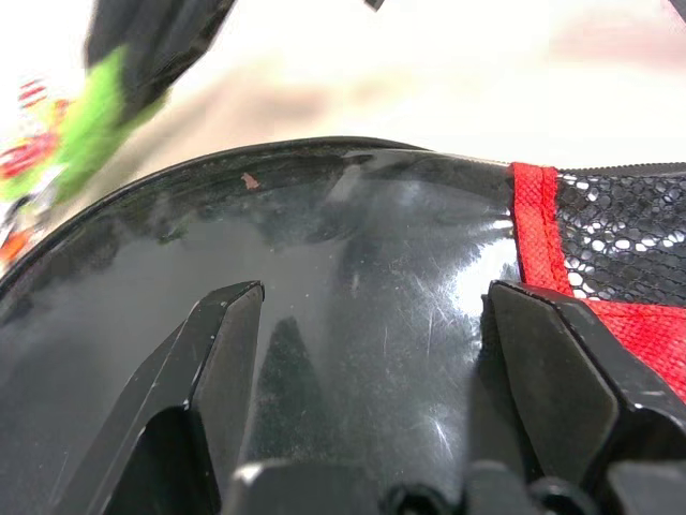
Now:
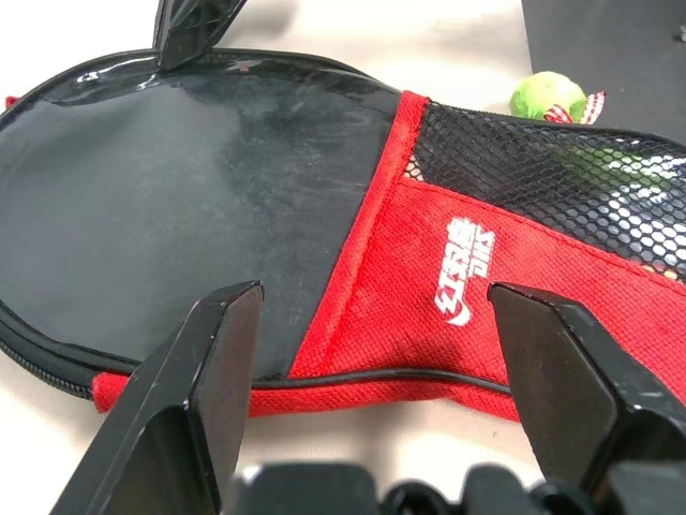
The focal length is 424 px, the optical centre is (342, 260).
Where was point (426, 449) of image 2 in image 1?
out of view
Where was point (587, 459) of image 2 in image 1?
on the gripper
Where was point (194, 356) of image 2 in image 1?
on the gripper
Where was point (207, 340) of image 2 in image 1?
on the gripper
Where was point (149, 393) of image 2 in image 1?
on the gripper
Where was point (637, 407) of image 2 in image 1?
on the gripper
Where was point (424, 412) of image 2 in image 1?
out of view
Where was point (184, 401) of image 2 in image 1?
on the gripper
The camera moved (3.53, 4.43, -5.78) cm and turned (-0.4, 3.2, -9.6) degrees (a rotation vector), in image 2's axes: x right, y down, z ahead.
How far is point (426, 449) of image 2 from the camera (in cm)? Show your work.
In image 1: out of view, so can't triangulate
Depth by eye ≈ 12.0 cm
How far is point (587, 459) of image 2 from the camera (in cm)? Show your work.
In image 1: it moves with the camera, so can't triangulate
Depth by eye ≈ 6.6 cm
